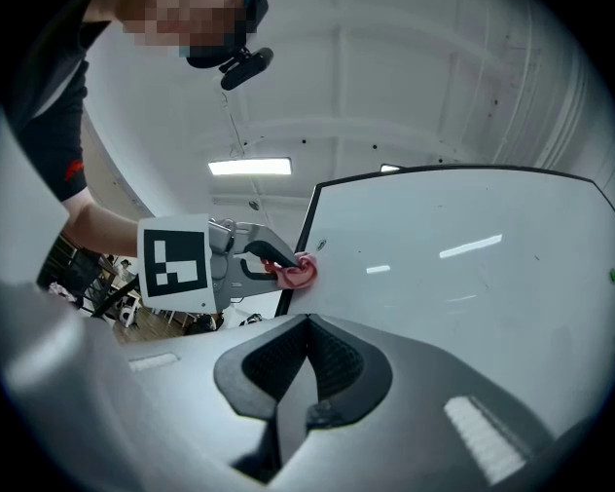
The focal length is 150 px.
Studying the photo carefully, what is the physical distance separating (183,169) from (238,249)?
367.3 centimetres

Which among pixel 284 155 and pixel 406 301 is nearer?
pixel 406 301

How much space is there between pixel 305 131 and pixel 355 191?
220.2 cm

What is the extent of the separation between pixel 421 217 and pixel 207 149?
3426 millimetres

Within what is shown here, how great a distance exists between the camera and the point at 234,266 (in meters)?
0.16

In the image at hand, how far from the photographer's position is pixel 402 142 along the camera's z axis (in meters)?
1.61

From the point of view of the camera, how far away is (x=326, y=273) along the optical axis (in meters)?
0.23

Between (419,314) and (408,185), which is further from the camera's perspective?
(408,185)

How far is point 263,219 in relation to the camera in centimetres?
343.0

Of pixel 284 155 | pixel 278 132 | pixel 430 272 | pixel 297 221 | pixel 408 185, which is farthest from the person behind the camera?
pixel 297 221

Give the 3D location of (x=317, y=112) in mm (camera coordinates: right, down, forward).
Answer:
(136, -1842, 1608)

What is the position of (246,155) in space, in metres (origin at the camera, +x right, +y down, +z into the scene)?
(-1.114, -1.646, 2.321)

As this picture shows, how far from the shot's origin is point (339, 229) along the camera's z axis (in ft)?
0.91

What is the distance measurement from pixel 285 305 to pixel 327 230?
0.16 meters

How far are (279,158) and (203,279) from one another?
5.526 feet

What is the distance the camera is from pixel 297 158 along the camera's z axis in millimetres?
2230

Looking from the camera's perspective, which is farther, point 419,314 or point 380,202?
point 380,202

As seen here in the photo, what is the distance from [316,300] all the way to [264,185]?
9.854ft

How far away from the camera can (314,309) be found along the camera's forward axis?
0.20 meters

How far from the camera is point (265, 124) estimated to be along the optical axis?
1851 mm

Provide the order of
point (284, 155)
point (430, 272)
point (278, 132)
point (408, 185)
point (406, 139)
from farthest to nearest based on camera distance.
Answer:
1. point (284, 155)
2. point (278, 132)
3. point (406, 139)
4. point (408, 185)
5. point (430, 272)

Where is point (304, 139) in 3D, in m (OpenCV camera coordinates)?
(-0.057, -1.630, 1.967)

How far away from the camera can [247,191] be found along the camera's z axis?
291.4cm
